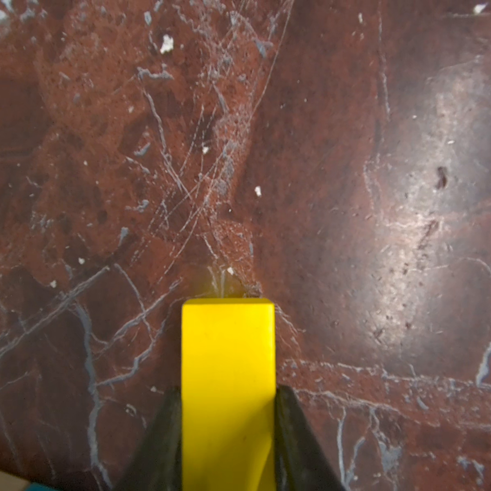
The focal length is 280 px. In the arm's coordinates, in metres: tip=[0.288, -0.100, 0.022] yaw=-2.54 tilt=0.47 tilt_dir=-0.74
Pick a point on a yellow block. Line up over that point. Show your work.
Yellow block: pixel (228, 353)
Spot straight below the gripper: (232, 400)
Offset right in the picture ~ 0.000 m
Offset up in the picture ~ 0.018 m
Picture right, in the arm's axes = (cos(yaw), sin(yaw)) = (cos(-2.54), sin(-2.54)) = (-0.824, -0.566)
Picture up, in the arm's axes = (-sin(yaw), cos(yaw)) = (0.566, -0.824)
Move = offset right * picture right + offset up * picture up = 0.000 * (-0.824, -0.566) + 0.018 * (0.566, -0.824) = (0.010, -0.015) m
Goal = tip + move = (0.288, -0.100) + (0.010, -0.015) = (0.298, -0.115) m
Length of the move = sqrt(0.010**2 + (-0.015)**2) = 0.018 m
Lined up already (within 0.02 m)? 0.018 < 0.02, so yes
